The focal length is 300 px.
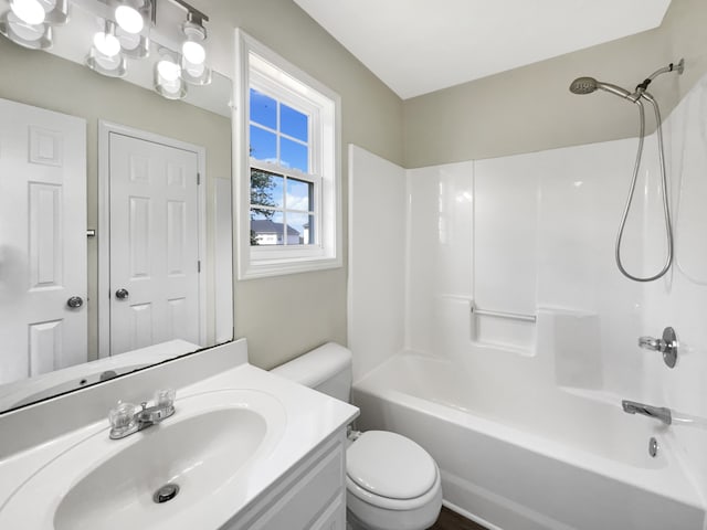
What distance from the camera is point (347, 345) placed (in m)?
1.92

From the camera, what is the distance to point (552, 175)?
1.94 metres

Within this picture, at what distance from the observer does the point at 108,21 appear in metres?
0.91

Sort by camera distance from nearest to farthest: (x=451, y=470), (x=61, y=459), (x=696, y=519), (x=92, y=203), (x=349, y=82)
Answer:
1. (x=61, y=459)
2. (x=92, y=203)
3. (x=696, y=519)
4. (x=451, y=470)
5. (x=349, y=82)

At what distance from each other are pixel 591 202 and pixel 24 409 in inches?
103

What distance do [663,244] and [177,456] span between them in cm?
230

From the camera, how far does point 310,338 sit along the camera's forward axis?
1.66 metres

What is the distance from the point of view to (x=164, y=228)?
1.02 meters

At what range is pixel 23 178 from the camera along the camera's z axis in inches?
29.5

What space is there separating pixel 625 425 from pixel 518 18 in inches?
89.2

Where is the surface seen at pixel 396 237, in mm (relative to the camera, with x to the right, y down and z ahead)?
(334, -212, 2389)

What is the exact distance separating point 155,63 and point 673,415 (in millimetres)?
2474

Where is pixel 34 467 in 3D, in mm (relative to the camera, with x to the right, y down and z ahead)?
(-721, 458, 688)

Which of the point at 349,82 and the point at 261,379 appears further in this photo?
the point at 349,82

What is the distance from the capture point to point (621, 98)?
5.79 ft

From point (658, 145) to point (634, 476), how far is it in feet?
5.08

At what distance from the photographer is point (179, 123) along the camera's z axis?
1.08 meters

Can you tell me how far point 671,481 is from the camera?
1.13m

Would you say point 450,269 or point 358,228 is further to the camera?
point 450,269

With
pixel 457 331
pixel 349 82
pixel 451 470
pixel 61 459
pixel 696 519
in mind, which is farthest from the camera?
pixel 457 331

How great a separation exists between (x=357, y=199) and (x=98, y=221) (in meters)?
1.34

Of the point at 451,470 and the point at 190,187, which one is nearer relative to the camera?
the point at 190,187

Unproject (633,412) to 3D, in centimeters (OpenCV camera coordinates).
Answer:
(126, 66, 137)
